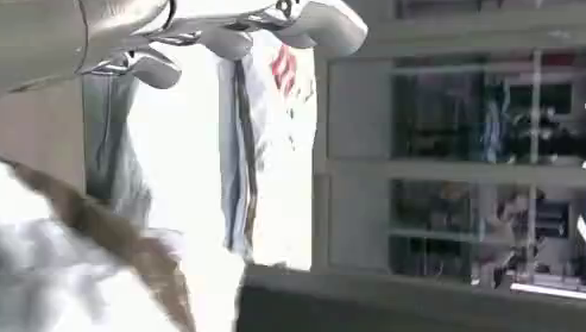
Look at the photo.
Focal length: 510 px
Input: Does the spot at pixel (58, 163) appear deeper in the image than the spot at pixel (252, 143)? (yes/no)
Output: No
Input: Checking: how far is the spot at pixel (200, 180) from the spot at pixel (252, 143) in inches?
Output: 2.5
Input: How far is the spot at pixel (358, 326) from where the picture was taken in inches?
Output: 8.8
Input: Given the spot at pixel (270, 283) and the spot at pixel (200, 180), return the one farther from the camera.
Output: spot at pixel (200, 180)
Input: Give me the range from the camera to the spot at pixel (436, 31). (in inches)
Output: 81.6
